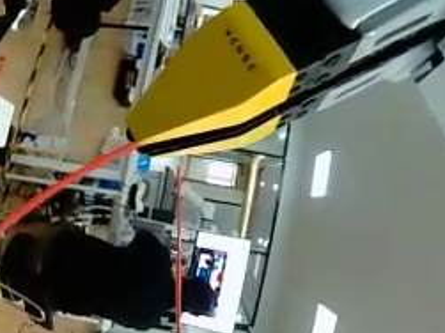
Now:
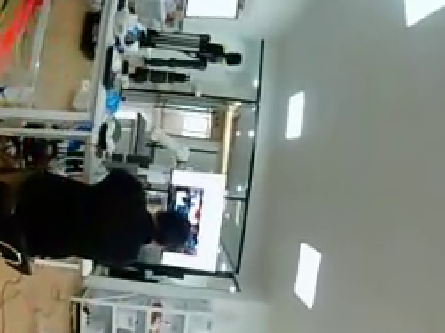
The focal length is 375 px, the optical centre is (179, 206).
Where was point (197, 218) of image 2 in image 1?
[219, 281]
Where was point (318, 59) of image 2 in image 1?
[346, 119]
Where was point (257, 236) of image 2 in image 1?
[275, 291]
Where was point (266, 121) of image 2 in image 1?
[292, 177]
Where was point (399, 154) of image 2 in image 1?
[422, 225]
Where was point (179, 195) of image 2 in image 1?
[203, 257]
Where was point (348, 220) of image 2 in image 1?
[366, 286]
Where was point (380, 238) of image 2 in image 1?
[397, 307]
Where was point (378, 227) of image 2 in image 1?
[396, 296]
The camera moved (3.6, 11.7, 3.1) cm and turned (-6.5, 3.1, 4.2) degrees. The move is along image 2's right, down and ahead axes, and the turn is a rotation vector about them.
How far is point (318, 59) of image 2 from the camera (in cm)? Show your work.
Match in image 1: (346, 119)
Lens distortion: too large to triangulate
Depth by eye ≈ 394.0 cm
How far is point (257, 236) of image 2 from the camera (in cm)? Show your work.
Match in image 1: (275, 291)
Lens distortion: small
With the camera's turn undone = (275, 291) rotated by (6.5, -3.1, -4.2) degrees = (256, 240)
Shift in y = 240 − 236 = 4 px, too small to triangulate
Depth by eye ≈ 604.8 cm
